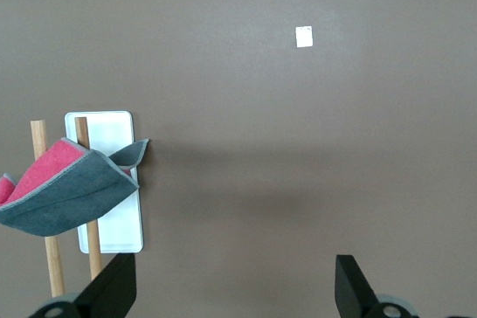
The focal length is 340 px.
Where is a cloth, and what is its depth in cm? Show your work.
Pixel: (74, 183)
Endpoints: (53, 146), (89, 220)
Size in pixels = √((89 - 53)² + (220 - 146)²) = 82 px
Physical size ≈ 10.9 cm
Depth = focal length · physical size / size in pixels = 340 · 10.9 / 82 = 45.2 cm
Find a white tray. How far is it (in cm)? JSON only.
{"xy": [111, 129], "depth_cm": 54.6}
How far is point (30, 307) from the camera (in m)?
0.604
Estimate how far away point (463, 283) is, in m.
0.582
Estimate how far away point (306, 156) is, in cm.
55.4
